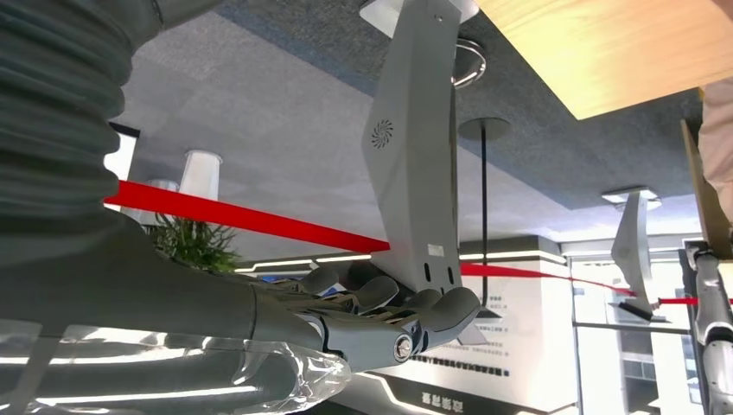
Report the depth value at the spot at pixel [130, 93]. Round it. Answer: 2.01 metres
